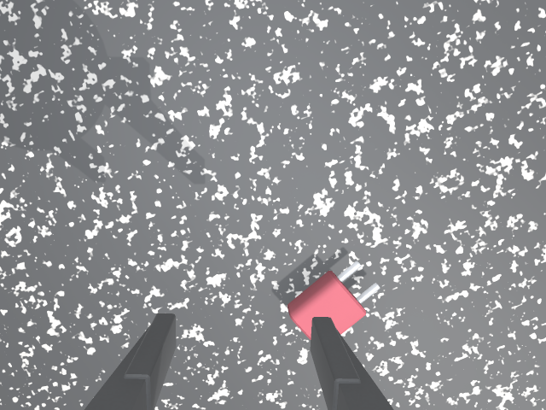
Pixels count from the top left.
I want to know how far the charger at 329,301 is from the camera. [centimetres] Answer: 20.6
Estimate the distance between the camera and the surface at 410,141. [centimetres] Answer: 21.6
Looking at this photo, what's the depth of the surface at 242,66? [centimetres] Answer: 20.0
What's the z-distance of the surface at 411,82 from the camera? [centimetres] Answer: 21.0
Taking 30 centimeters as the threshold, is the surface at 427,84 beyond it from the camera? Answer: no
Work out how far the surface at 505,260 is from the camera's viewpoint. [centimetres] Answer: 23.3
